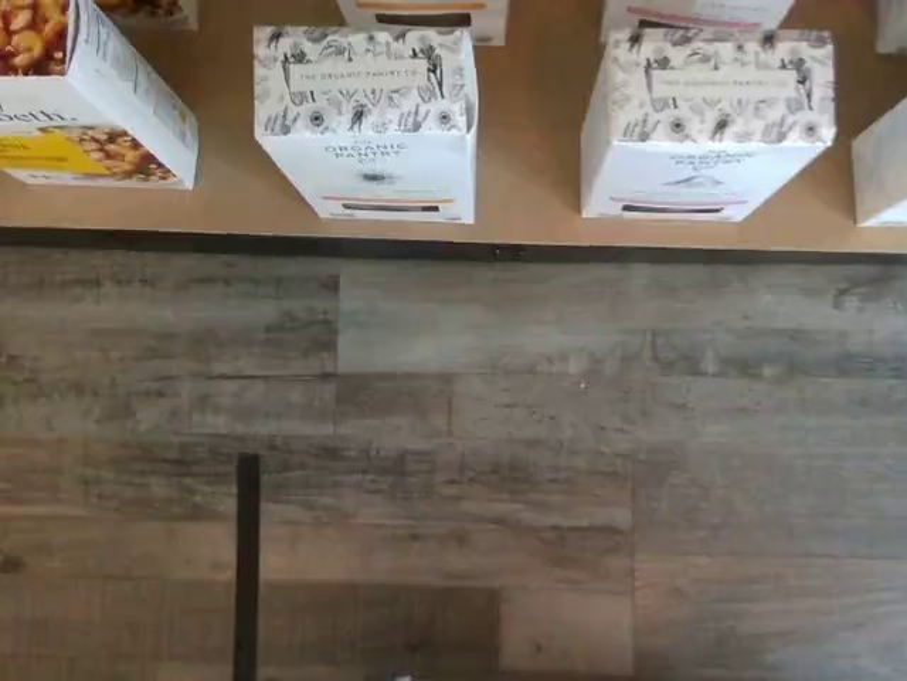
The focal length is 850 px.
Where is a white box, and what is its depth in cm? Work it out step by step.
Pixel: (366, 117)
Edge pixels: (255, 122), (476, 126)
Apparent size = √((476 - 255)² + (126 - 122)²) = 221 px
True size ≈ 12.3 cm
Distance from the camera = focal length × true size / apparent size = 850 × 12.3 / 221 = 47.3 cm
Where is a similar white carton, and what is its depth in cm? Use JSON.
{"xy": [89, 117], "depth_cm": 51.7}
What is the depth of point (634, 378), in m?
0.707
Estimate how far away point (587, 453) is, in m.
0.702
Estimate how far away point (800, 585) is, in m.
0.685
